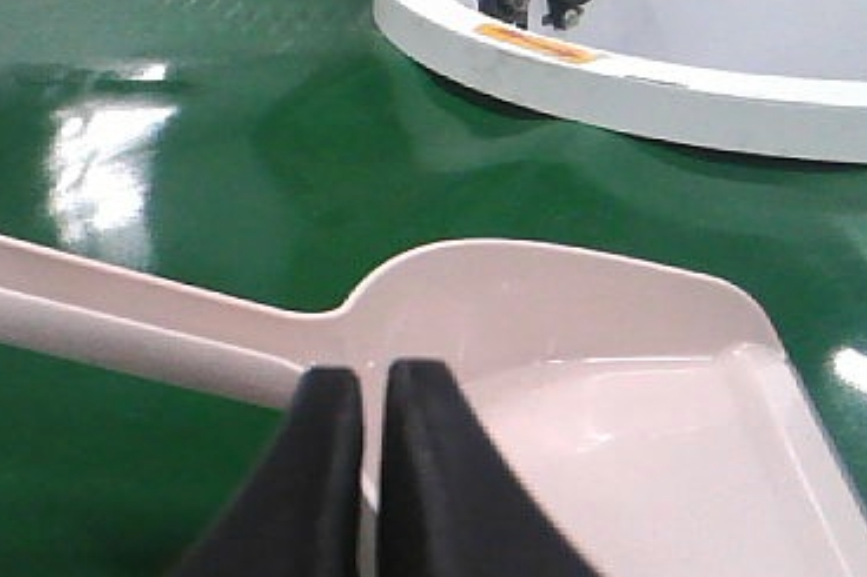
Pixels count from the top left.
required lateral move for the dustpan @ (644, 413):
right
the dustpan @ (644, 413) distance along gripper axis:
228 mm
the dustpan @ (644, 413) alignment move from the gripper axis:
95 mm right, 154 mm down
